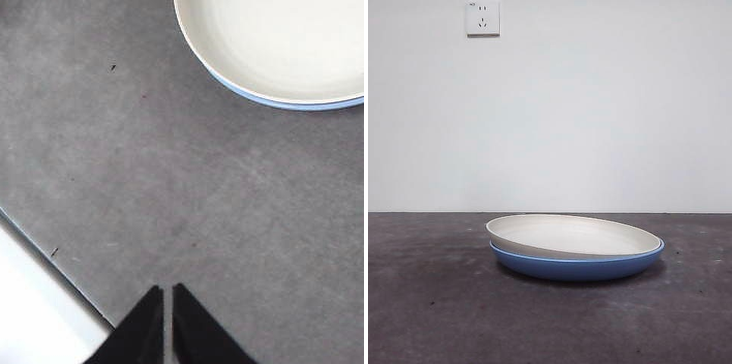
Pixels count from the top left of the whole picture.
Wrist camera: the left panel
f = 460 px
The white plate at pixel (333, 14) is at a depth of 0.322m.
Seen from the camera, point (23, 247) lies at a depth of 0.363m.
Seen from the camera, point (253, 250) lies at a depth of 0.304m.
